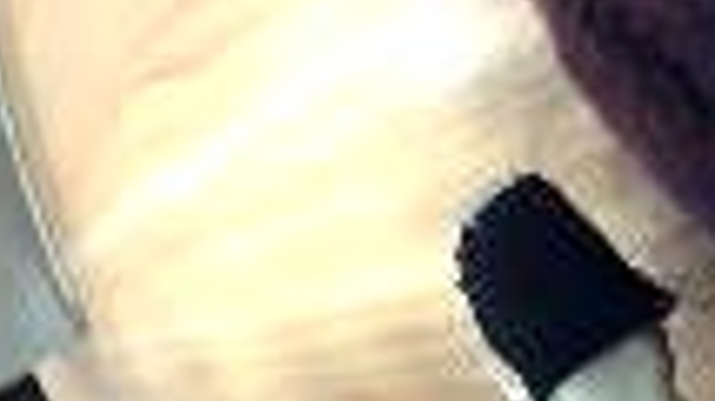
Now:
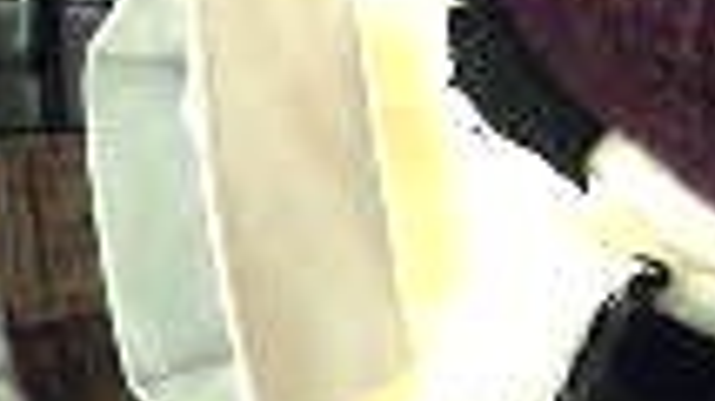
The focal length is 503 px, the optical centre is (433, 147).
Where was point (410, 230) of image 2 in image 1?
[32, 166]
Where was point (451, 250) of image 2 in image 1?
[50, 175]
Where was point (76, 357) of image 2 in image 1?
out of view
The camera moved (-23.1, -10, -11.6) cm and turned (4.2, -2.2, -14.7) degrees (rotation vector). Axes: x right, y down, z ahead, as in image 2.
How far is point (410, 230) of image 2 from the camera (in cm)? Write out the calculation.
In image 1: (32, 166)
Lens distortion: too large to triangulate
Depth by eye ≈ 40.2 cm
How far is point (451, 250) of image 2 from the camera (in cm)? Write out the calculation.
In image 1: (50, 175)
Lens distortion: too large to triangulate
Depth by eye ≈ 38.0 cm
